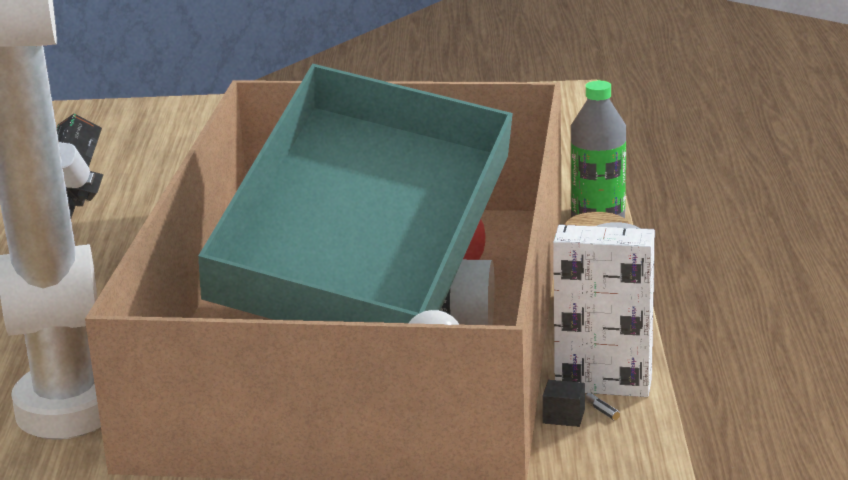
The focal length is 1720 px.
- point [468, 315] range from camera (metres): 1.82
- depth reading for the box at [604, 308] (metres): 1.69
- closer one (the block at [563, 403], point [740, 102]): block at [563, 403]
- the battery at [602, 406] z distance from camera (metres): 1.70
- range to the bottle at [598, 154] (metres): 2.03
